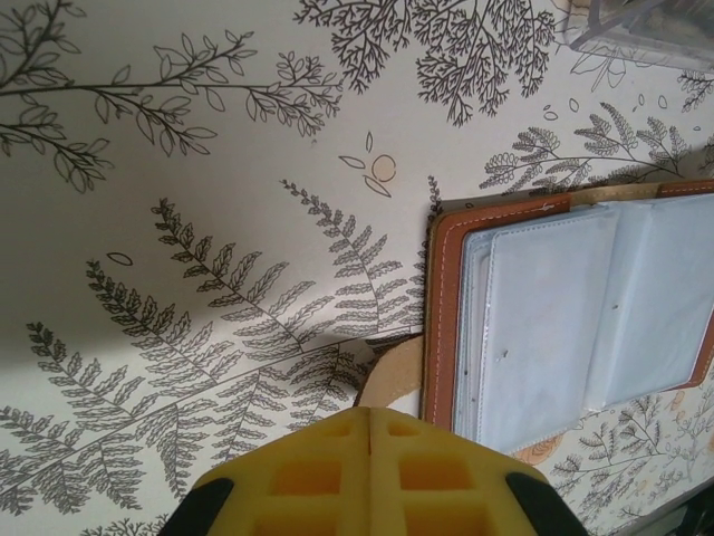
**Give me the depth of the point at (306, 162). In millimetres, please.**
approx. 108 millimetres

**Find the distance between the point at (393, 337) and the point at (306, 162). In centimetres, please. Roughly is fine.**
approx. 6 centimetres

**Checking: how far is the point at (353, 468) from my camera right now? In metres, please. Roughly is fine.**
approx. 0.07 metres

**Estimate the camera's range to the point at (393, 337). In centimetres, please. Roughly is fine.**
approx. 14 centimetres

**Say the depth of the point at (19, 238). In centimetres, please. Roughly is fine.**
approx. 9 centimetres

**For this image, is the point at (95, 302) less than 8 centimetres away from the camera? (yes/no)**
no

